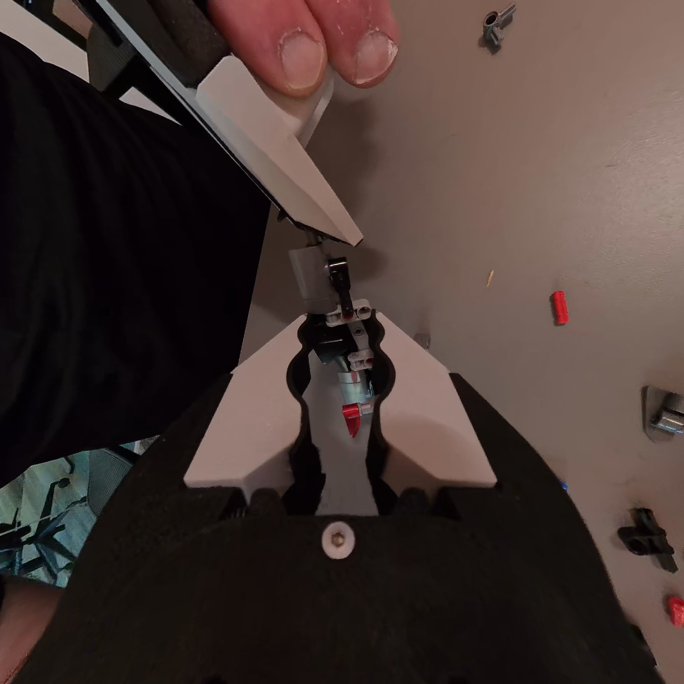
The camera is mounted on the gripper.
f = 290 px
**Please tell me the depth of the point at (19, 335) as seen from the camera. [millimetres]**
181

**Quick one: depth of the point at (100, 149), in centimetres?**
21.2

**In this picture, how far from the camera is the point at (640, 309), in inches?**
5.0

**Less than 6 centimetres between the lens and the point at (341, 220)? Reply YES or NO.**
NO.

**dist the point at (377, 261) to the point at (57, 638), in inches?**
7.4

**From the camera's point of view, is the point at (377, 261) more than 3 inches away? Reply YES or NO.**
YES.

